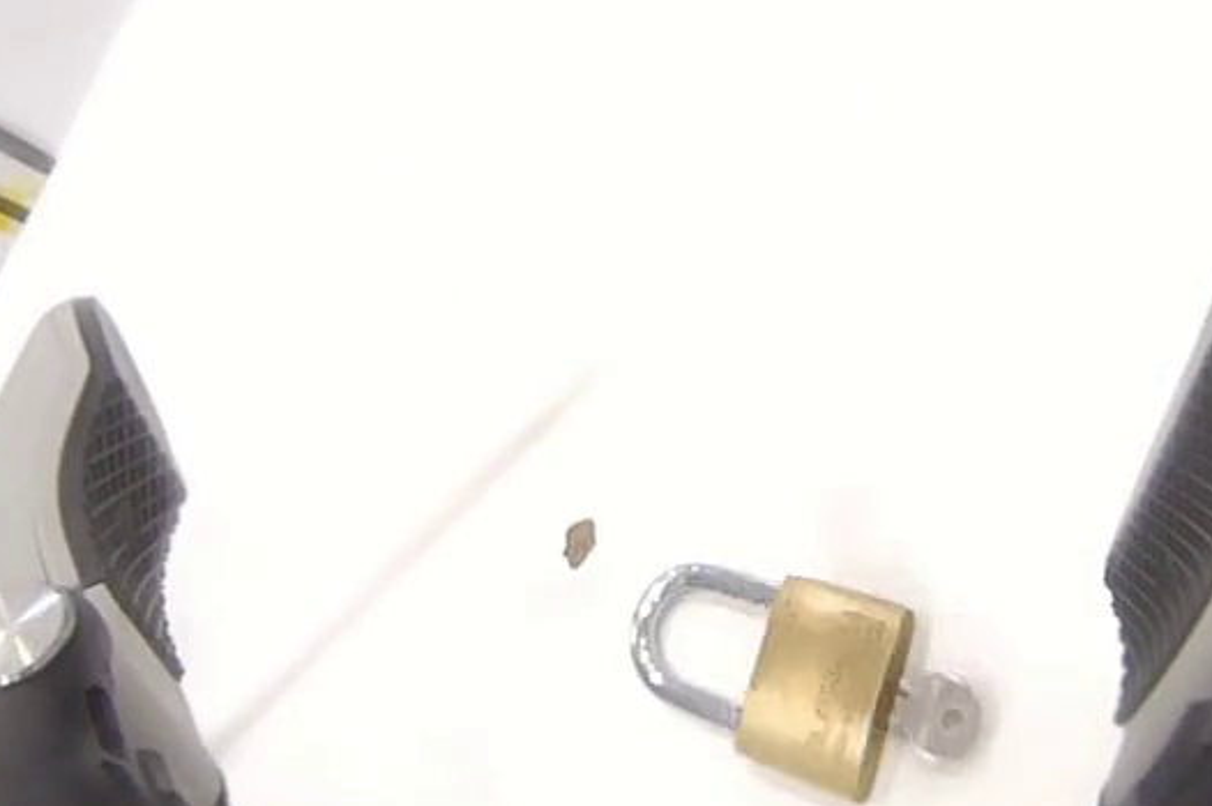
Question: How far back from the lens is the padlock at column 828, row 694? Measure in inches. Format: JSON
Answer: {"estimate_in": 10.2}

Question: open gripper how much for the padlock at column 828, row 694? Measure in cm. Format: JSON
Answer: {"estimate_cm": 4.5}

